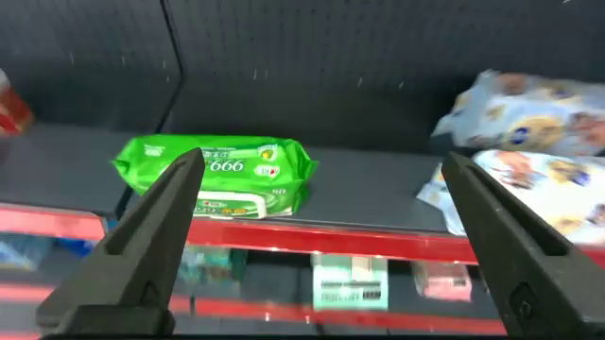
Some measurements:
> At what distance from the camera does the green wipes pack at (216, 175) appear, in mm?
333 millimeters
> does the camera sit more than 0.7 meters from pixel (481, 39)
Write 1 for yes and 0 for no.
0
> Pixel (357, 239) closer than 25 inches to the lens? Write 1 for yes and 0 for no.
1
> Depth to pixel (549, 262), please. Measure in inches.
3.0 inches
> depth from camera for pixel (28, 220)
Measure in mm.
407 millimeters
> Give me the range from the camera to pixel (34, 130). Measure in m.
0.478 meters
